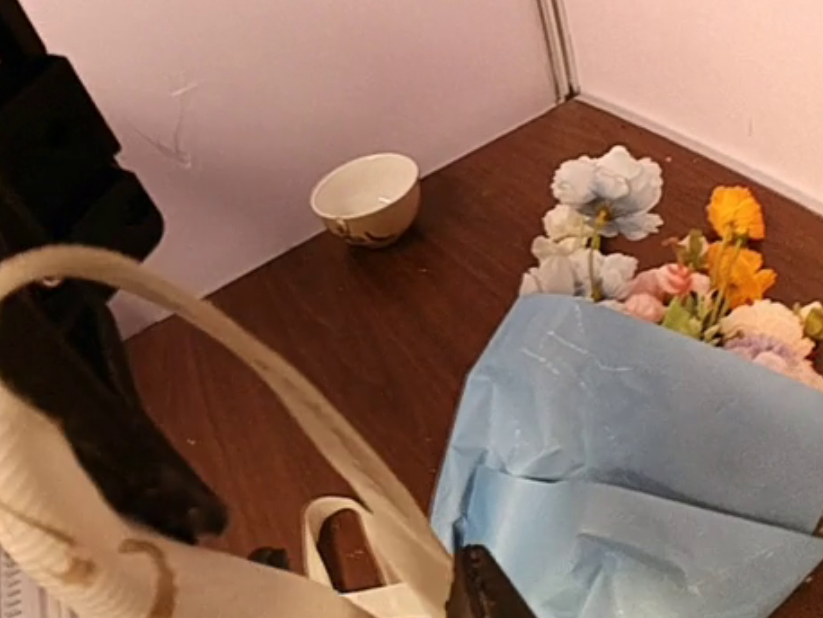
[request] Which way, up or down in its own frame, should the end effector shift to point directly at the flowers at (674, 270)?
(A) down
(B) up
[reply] A
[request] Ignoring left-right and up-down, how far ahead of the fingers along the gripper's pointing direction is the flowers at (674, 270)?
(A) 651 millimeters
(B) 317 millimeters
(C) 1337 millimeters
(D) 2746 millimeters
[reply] B
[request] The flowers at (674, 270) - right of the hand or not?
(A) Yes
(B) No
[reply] A
